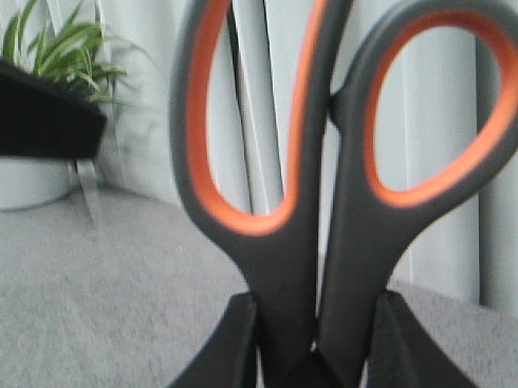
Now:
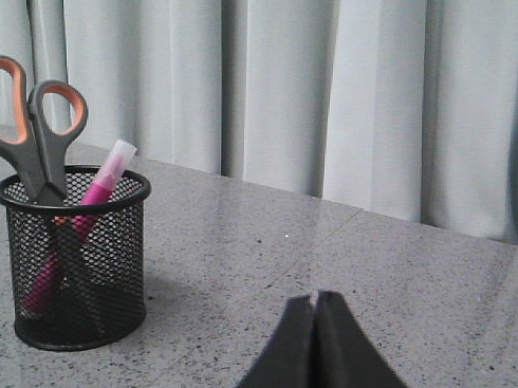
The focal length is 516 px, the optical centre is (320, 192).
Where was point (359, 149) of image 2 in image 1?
out of view
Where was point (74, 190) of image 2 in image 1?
out of view
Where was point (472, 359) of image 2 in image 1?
out of view
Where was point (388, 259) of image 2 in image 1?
out of view
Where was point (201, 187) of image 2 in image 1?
[459, 347]
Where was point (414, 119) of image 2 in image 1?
out of view
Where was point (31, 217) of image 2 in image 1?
out of view
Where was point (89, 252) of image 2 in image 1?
out of view
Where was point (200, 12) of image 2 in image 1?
[446, 91]
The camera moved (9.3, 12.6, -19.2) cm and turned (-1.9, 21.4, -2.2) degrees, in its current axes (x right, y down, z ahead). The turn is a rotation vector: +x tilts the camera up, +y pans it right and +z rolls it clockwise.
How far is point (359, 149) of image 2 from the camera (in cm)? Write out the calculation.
In image 1: out of view, so can't triangulate
Depth ≈ 63.7 cm
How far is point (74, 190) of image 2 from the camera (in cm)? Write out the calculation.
In image 1: out of view, so can't triangulate
Depth ≈ 36.9 cm
